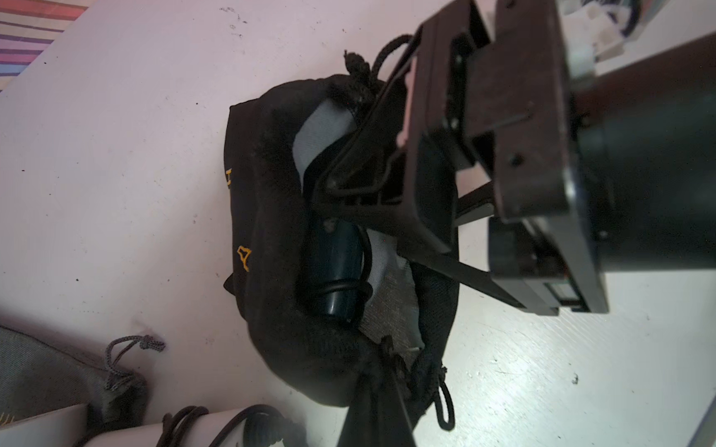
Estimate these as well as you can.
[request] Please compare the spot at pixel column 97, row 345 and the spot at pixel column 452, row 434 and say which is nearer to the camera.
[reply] spot at pixel column 452, row 434
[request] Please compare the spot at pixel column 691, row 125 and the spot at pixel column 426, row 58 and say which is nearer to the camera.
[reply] spot at pixel column 691, row 125
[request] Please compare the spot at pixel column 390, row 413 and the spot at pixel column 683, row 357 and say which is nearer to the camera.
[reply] spot at pixel column 390, row 413
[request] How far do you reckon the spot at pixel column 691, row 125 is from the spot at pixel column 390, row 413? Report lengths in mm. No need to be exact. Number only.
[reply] 94
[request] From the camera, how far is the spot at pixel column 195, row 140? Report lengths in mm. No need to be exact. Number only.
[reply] 293
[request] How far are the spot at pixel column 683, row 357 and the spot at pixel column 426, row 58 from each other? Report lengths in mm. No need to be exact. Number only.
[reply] 278
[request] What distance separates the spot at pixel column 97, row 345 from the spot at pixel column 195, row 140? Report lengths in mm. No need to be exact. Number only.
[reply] 195
